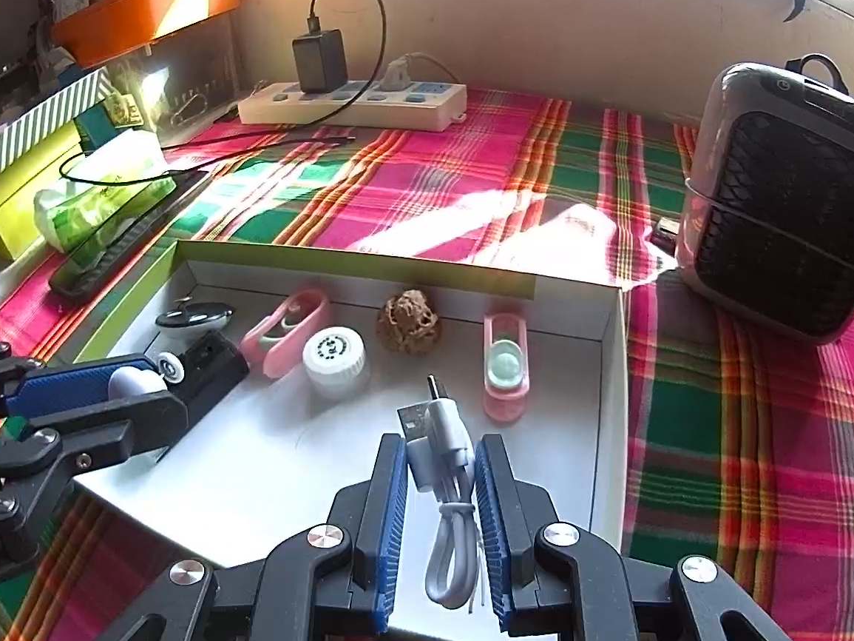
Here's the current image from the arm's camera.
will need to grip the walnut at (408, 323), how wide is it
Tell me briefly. I'd estimate 1.0 inches.
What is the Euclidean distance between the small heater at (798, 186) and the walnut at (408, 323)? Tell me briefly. Somewhere around 7.4 inches.
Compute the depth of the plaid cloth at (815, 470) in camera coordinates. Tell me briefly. 5.9 inches from the camera.
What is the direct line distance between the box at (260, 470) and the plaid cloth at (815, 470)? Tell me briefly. My estimate is 9.9 inches.
